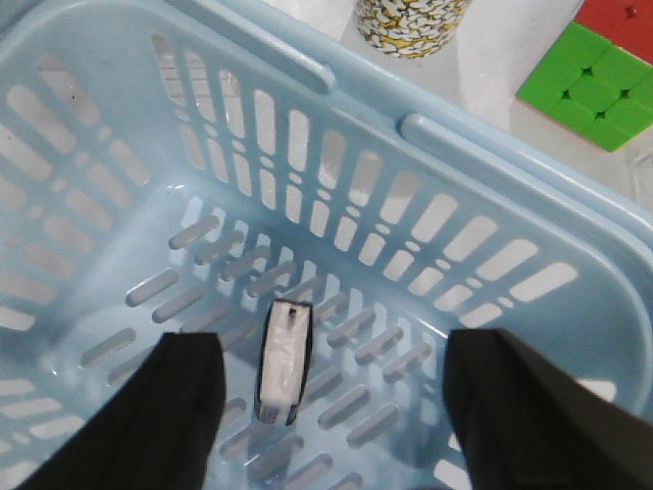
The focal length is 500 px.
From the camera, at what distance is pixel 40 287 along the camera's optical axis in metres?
0.30

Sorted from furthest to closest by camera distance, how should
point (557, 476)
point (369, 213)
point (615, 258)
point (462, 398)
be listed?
point (369, 213) → point (615, 258) → point (462, 398) → point (557, 476)

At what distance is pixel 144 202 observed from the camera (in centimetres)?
35.3

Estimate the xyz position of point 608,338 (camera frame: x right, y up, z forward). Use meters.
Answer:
(0.118, -0.043, 0.209)

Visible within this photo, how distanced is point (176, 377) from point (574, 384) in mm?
72

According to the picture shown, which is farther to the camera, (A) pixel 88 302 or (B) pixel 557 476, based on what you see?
(A) pixel 88 302

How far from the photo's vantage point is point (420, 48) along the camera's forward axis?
15.81 inches

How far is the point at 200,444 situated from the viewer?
9.3cm

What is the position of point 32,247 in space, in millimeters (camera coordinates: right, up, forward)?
(-160, -8, 278)

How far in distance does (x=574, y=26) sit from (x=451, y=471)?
0.960 feet

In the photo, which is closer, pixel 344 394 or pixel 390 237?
pixel 390 237

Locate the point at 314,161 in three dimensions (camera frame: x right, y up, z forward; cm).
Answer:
(-0.4, 3.6, 25.1)

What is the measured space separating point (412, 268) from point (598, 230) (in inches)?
4.87

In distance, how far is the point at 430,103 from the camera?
19.0 cm

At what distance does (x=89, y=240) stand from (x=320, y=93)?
0.648 feet

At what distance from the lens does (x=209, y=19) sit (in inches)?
8.01

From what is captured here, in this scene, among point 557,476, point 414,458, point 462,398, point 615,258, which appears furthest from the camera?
point 414,458

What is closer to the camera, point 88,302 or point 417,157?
point 417,157

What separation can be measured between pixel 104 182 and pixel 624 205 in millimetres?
270

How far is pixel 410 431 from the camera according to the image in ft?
1.06

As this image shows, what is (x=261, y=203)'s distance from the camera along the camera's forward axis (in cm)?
34.2

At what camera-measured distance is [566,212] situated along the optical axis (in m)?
0.19

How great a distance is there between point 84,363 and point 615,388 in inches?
11.77
